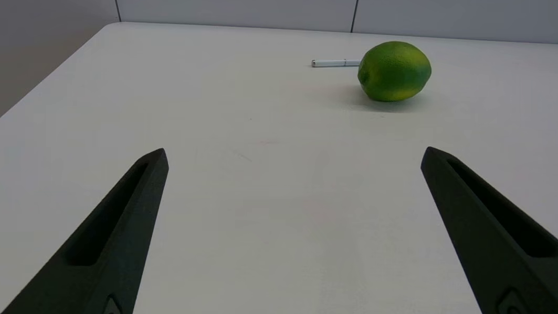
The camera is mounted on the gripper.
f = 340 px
I want the one farther from the camera, the white bench seen at (226,152) or the pen seen at (334,63).
=> pen
What is the true 3D distance from the pen seen at (334,63) to the white bench seen at (226,152)? Answer in millimetres. A rough figure will do.
=> 247
Depth of the lime seen at (394,70) from the viewer? Answer in millimetres. A rough figure will do.
=> 374
